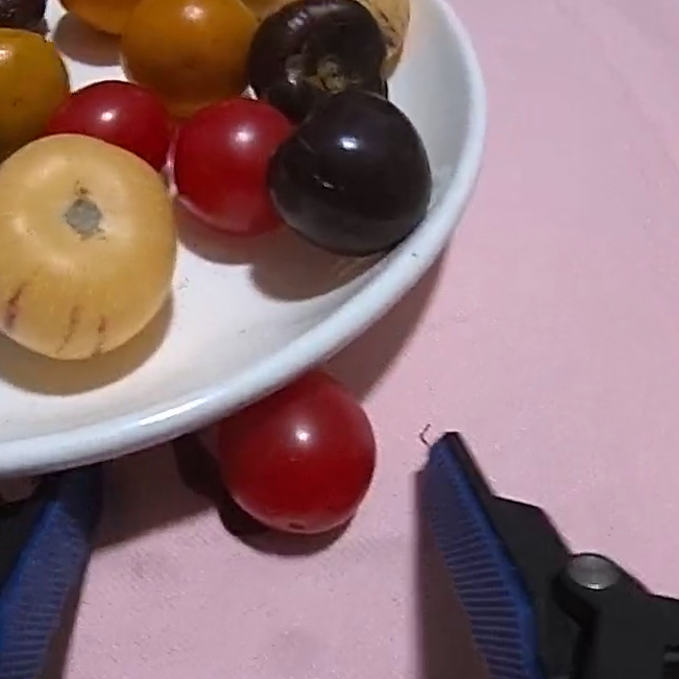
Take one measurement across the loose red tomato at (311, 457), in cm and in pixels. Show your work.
Real size ~ 2.8 cm
Opposite edges: (232, 501), (371, 424)
Size in pixels = sqrt((371 - 232)**2 + (501 - 424)**2) = 159 px
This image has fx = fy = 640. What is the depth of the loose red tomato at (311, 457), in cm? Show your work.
Distance = focal length * real size / size in pixels = 640 * 2.8 / 159 = 11.3 cm
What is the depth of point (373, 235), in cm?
11.9
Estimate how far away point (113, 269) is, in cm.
10.9
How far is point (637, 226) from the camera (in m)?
0.175
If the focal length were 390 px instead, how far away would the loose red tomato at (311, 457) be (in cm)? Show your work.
Distance = focal length * real size / size in pixels = 390 * 2.8 / 159 = 6.9 cm
